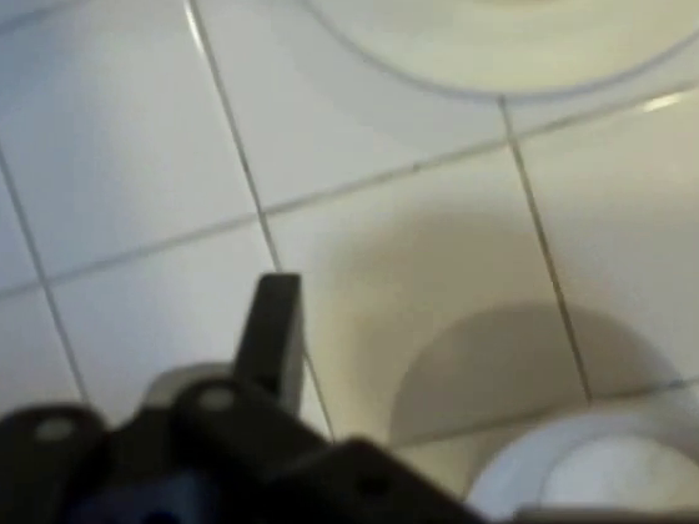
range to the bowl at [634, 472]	38 centimetres
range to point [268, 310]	14 centimetres
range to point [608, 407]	37 centimetres
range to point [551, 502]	39 centimetres
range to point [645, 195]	35 centimetres
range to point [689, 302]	36 centimetres
